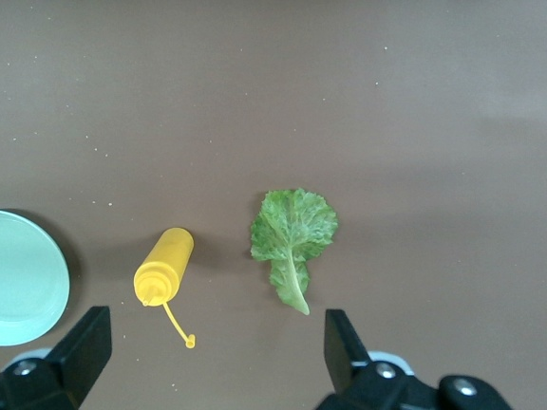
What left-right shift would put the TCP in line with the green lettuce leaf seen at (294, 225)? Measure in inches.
3.2 in to the right
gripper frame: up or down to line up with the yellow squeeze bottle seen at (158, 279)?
down
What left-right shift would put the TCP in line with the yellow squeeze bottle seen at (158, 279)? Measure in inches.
2.9 in to the left
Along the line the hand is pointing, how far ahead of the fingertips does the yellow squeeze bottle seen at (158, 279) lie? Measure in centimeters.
around 19.9 cm
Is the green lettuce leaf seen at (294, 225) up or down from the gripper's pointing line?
down
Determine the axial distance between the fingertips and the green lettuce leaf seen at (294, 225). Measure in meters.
around 0.333 m
